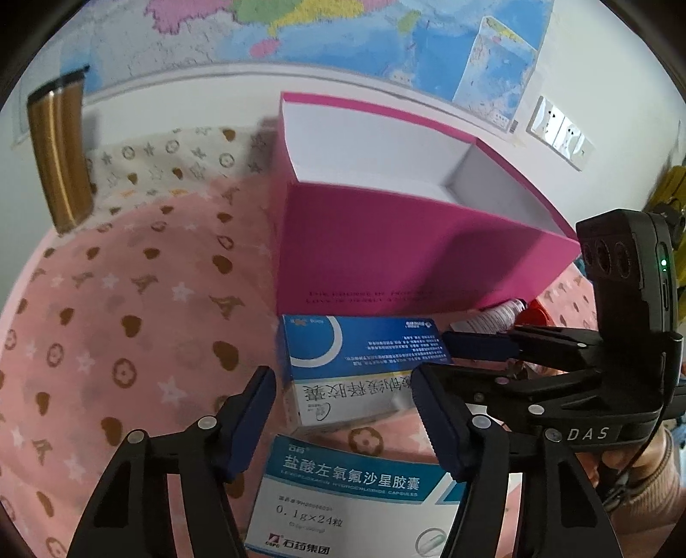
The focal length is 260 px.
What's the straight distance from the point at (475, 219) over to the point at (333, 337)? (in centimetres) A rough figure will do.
10 centimetres
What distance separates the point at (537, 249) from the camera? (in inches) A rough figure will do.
7 inches
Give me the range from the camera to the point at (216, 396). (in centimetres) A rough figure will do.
14 centimetres
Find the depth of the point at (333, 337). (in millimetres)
142 millimetres
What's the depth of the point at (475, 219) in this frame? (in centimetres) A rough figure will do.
13 centimetres
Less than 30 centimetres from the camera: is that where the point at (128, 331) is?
yep
